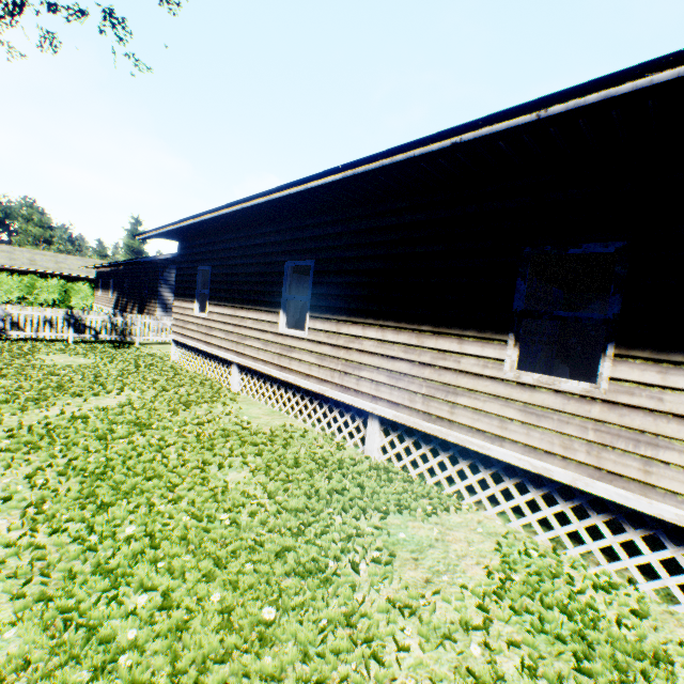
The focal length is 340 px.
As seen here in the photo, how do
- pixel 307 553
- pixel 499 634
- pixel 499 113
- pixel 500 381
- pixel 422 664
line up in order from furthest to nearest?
pixel 500 381 > pixel 307 553 > pixel 499 113 > pixel 499 634 > pixel 422 664

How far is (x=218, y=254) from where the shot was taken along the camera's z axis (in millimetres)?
10188

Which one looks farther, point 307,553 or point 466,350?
point 466,350

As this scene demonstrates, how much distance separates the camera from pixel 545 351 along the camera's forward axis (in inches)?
462

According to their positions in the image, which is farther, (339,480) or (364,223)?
(364,223)

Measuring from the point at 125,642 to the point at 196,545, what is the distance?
101 centimetres

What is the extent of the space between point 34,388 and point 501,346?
9.52m

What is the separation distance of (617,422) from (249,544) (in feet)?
12.8

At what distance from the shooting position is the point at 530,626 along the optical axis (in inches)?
111

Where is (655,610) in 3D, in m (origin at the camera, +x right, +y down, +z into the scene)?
(2.91, 2.49, 3.17)

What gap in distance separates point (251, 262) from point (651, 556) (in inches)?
342

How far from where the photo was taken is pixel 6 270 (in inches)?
1305

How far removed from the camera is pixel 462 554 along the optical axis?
144 inches

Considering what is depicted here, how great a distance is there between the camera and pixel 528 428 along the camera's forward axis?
406cm

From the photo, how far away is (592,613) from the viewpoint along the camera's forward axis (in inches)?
120

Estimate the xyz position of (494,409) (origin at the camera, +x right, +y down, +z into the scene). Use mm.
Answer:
(1938, 864, 4352)

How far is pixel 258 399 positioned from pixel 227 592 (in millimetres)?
5989

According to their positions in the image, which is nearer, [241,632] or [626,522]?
[241,632]

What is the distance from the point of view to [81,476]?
4406 mm

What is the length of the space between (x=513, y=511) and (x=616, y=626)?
5.57 ft

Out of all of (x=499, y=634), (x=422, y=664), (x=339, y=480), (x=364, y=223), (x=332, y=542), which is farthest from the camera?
(x=364, y=223)

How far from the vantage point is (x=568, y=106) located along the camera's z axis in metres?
2.79

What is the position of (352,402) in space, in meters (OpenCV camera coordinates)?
(0.18, 1.06, 5.98)
